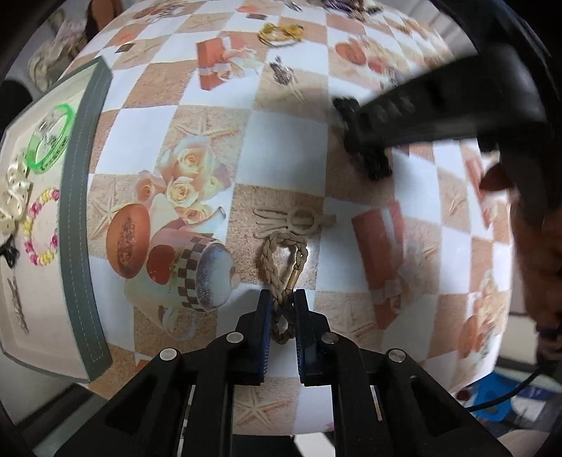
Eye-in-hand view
Q1. Judging by depth only, is point (109,291) nearer to the viewer than point (278,73)? (yes/no)
A1. Yes

Q2. please estimate depth for point (281,150)
Measure in mm. Digits only.
A2. 151

Q3. how far behind point (209,355), depth-wise, is point (262,116)? Measure in mm. Digits only.
A3. 85

Q4. For this image, determine the depth of point (204,93). Measure in mm. Digits only.
A4. 145

Q5. Is point (268,237) nearer than 86 mm to the camera or not? (yes/no)
A5. No

Q6. Find the real distance, not the image one, between point (281,150) and point (109,291). Measure in mm. Digits only.
A6. 168

Q7. Estimate how far point (278,73) lies from point (262,116) in the physical scene. Measure in mm. Digits only.
A7. 59

Q8. How far from point (268,237) is point (204,93)? Measure in mm. Digits only.
A8. 137

